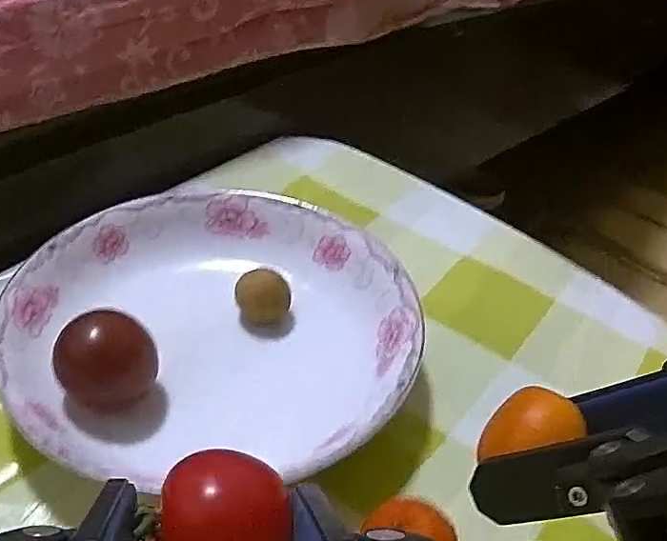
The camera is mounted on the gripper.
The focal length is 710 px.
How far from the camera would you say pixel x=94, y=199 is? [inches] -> 14.7 in
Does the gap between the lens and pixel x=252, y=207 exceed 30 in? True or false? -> false
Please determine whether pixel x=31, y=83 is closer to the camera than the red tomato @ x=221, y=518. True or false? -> false
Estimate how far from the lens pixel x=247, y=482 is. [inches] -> 5.5 in
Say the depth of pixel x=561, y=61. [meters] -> 0.748 m
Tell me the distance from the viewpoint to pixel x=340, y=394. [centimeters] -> 29.3 cm
